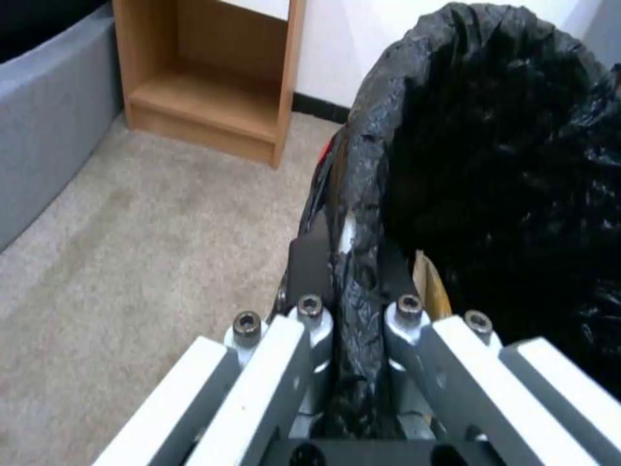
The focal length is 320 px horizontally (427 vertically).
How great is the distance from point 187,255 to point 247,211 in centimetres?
16.0

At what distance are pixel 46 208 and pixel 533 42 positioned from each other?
2.417ft

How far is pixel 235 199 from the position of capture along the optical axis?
2.373ft

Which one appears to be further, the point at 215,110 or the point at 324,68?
the point at 324,68

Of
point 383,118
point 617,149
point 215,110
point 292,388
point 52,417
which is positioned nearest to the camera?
point 292,388

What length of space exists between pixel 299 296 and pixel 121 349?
18.22 inches

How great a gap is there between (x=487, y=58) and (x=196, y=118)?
747 millimetres

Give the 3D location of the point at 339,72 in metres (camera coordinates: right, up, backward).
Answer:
(0.097, 0.387, -1.024)

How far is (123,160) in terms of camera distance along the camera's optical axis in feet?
2.369

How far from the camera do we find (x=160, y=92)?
0.821 meters

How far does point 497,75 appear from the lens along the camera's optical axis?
0.163m

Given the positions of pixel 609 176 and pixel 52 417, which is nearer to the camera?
pixel 609 176

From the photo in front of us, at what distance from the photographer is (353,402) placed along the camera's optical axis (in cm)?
8.0

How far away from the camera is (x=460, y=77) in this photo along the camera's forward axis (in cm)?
15.9

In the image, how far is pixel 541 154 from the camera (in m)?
0.193

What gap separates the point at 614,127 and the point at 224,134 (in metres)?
0.756

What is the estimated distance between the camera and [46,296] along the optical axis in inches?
18.87

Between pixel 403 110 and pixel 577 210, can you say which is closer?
pixel 403 110

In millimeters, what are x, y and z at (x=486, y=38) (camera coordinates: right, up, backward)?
(84, 69, -149)

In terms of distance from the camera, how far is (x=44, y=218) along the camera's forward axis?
569mm

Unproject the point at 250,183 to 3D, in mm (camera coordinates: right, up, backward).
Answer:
(-143, 88, -775)

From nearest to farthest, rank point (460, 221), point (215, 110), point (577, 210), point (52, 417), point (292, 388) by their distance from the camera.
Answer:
point (292, 388) → point (577, 210) → point (460, 221) → point (52, 417) → point (215, 110)

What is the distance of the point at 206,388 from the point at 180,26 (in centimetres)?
109.7
